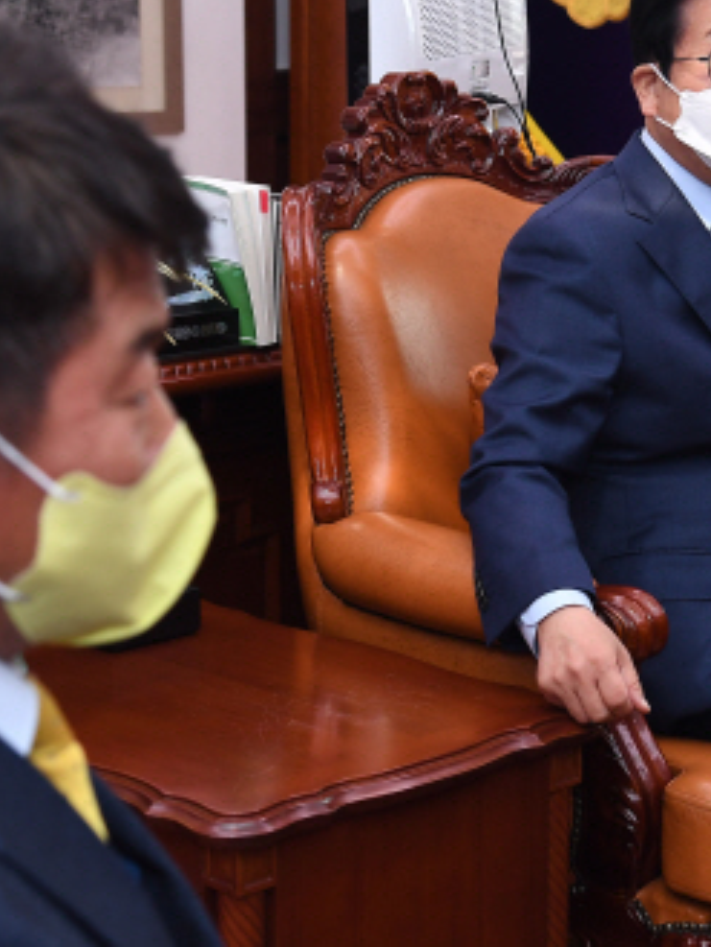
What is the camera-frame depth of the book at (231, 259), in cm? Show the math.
Opposite edges: (220, 178), (267, 345)
True span across the view ≈ 23.7 cm
Apparent span = sqrt((267 - 220)^2 + (345 - 178)^2) = 173 px
Focal length ≈ 1800 px
Depth = focal length * true span / apparent span = 1800 * 23.7 / 173 = 246.6 cm
